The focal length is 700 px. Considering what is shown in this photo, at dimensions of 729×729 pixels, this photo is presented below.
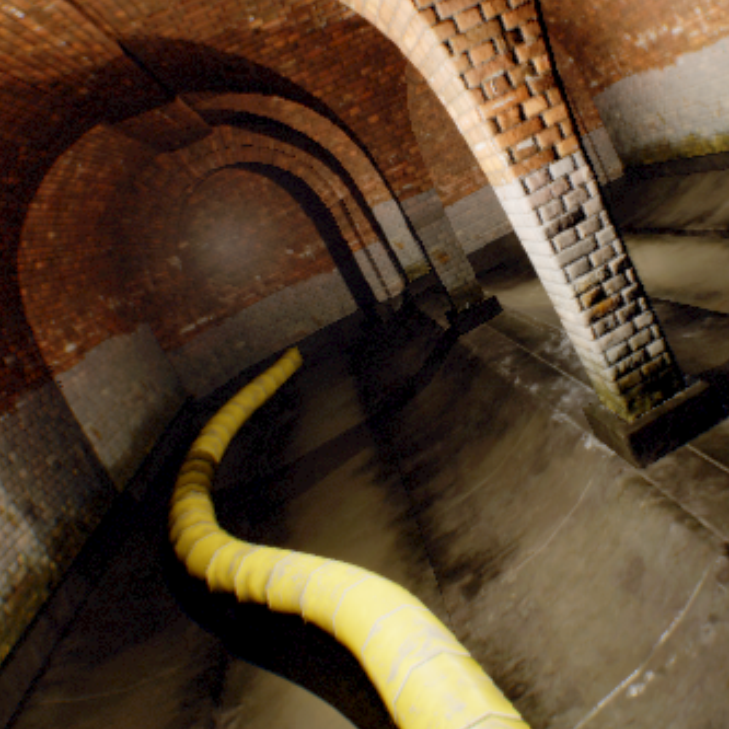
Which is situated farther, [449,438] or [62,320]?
[62,320]

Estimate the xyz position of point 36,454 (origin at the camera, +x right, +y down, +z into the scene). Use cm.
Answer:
(-320, 82, 774)

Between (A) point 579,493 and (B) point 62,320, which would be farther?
(B) point 62,320

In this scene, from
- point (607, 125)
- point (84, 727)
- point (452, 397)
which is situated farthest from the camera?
point (607, 125)

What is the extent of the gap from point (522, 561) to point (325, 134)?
963 centimetres

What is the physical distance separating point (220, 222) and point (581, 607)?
453 inches

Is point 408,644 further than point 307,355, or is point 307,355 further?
point 307,355

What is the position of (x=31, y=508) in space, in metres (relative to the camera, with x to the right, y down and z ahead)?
(-2.99, 1.26, 7.22)

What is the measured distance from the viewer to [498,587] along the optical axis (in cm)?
436

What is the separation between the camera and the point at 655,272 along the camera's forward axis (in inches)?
340

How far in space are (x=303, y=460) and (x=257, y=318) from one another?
18.5 feet

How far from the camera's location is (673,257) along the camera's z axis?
29.0 ft

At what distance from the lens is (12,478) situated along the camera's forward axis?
7153mm

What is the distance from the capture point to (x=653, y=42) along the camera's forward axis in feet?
32.8

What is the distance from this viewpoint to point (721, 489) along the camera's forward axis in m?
3.42

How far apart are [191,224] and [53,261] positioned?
4.22m

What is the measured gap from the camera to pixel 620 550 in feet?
12.2

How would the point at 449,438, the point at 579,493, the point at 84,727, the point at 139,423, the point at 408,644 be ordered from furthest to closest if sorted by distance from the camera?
the point at 139,423 → the point at 449,438 → the point at 84,727 → the point at 579,493 → the point at 408,644

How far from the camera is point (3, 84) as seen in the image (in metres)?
6.33

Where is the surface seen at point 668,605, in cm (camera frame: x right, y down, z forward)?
(141, 109, 320)

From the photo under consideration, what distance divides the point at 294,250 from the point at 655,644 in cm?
1170

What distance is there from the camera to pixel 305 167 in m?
13.1

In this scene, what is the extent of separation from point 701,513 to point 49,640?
5296 millimetres
